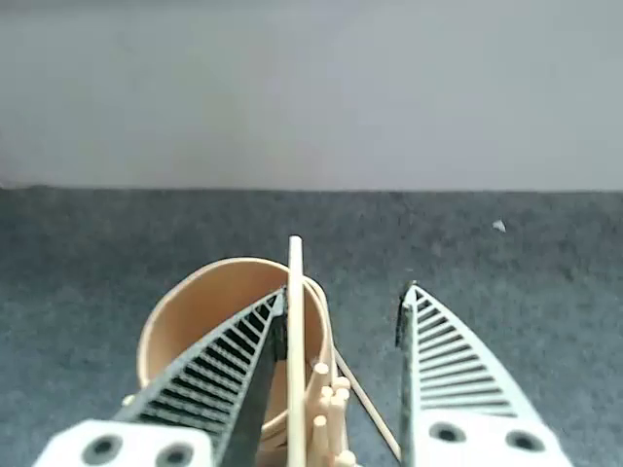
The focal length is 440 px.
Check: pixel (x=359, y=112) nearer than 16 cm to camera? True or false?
False.
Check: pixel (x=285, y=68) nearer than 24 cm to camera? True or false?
False.
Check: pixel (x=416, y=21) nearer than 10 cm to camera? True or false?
False.
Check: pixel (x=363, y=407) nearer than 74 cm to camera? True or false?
True.
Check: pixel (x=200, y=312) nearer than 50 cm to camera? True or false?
True.
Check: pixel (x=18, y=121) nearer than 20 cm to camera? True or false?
False.
